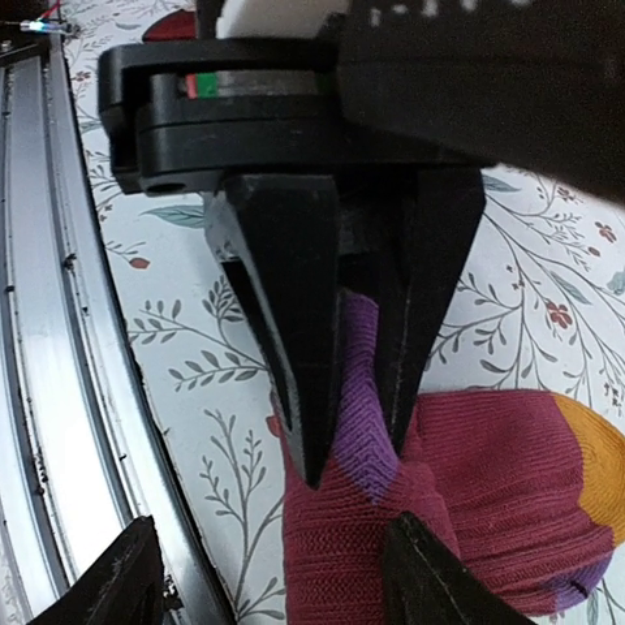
1. Looking at this photo, what's the depth of the sock at x=539, y=481? Round it.
12 cm
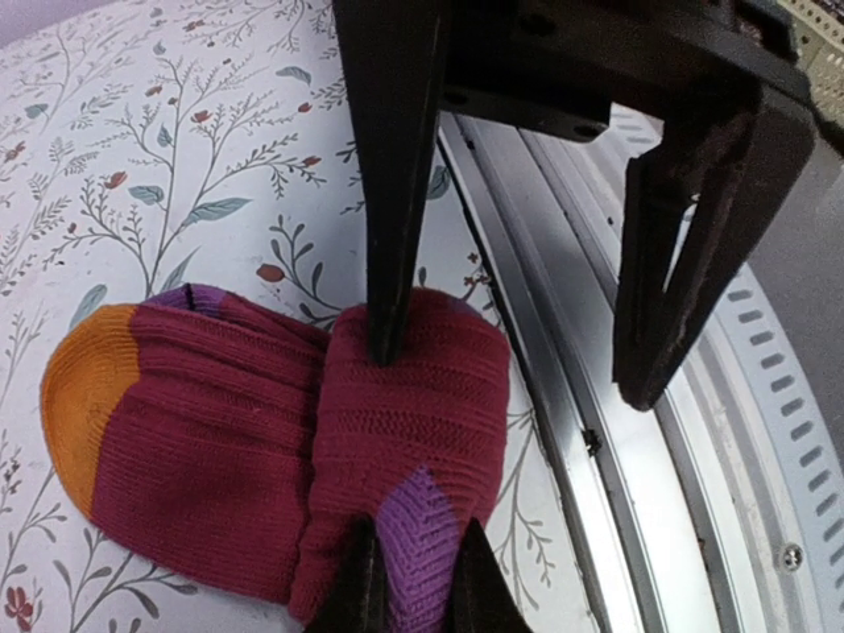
2. Looking at this photo, what's the depth of the sock at x=180, y=396? Round it.
11 cm
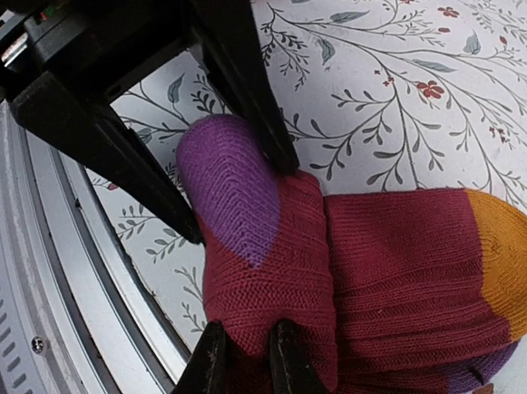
3. Looking at this photo, what's the depth of the sock at x=262, y=221? Round it.
9 cm
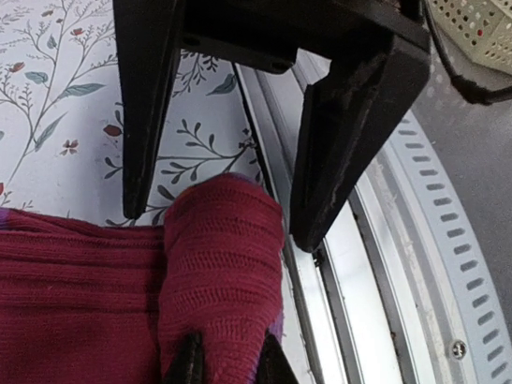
4. Looking at this photo, what's the depth of the maroon knit at x=225, y=235? Round it.
10 cm
